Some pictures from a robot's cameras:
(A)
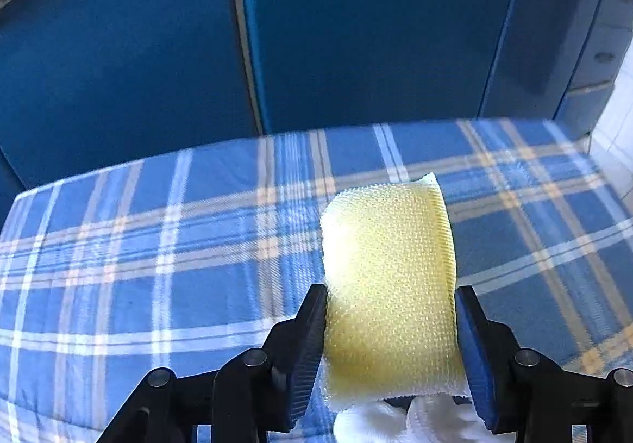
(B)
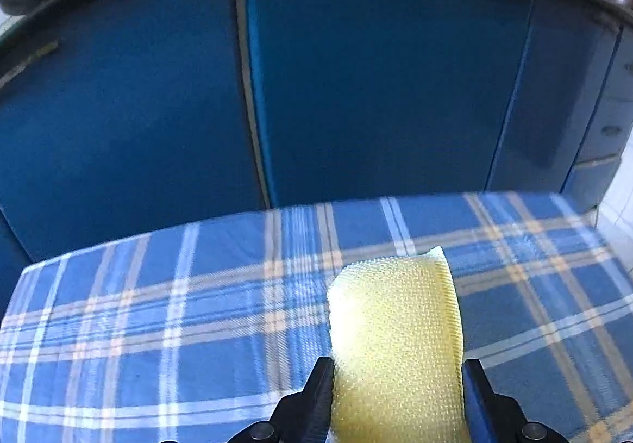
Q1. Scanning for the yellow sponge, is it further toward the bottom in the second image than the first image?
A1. Yes.

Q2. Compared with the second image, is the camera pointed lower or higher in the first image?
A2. Lower.

